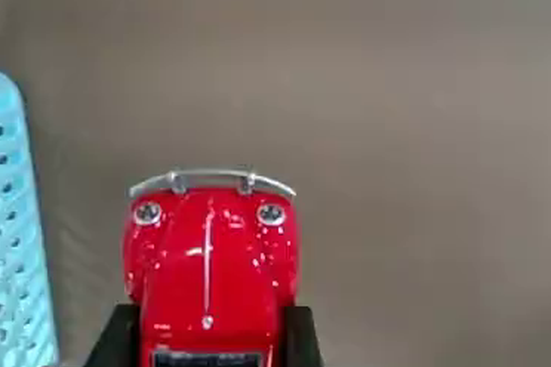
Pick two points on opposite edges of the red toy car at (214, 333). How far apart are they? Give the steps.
Actual span ≈ 3.2 cm
Edges: (139, 333), (282, 333)
Apparent span = 282 - 139 = 143 px
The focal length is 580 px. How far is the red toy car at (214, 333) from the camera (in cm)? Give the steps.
Depth = focal length · actual span / apparent span = 580 · 3.2 / 143 = 13.0 cm
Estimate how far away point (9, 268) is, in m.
0.361
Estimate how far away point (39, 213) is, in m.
0.440
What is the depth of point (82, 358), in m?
0.468
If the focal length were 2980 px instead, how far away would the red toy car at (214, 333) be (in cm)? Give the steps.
Depth = focal length · actual span / apparent span = 2980 · 3.2 / 143 = 66.7 cm
